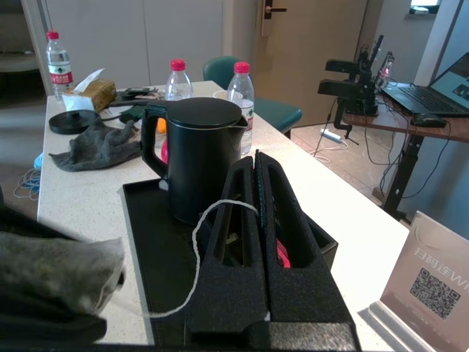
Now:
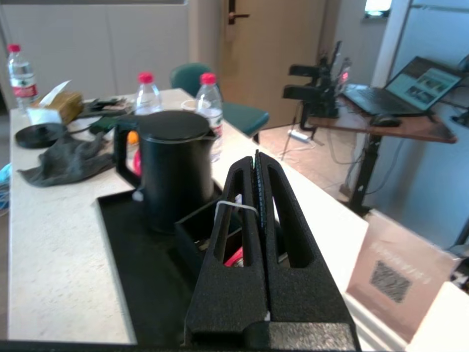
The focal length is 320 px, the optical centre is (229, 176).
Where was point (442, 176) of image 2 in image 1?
out of view
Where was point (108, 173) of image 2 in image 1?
[136, 160]
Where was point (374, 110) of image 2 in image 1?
[416, 110]
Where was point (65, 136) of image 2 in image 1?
[97, 123]
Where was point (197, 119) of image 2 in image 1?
[228, 105]
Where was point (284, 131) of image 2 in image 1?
[317, 130]
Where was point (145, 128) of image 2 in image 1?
[174, 113]
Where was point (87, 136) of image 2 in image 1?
[117, 124]
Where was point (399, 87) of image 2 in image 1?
[445, 85]
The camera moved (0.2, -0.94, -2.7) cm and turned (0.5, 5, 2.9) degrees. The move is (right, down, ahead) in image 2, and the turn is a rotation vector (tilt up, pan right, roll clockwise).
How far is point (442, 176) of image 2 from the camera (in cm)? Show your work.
In image 1: out of view, so can't triangulate
Estimated depth ≈ 139.1 cm
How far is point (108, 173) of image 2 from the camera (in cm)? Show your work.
In image 1: (136, 160)
Lens distortion: small
Without the rotation = (136, 160) rotated by (-0.5, -5, -2.9) degrees = (104, 168)
Disparity in y = 168 - 173 = -5 px, too small to triangulate
Estimated depth ≈ 74.3 cm
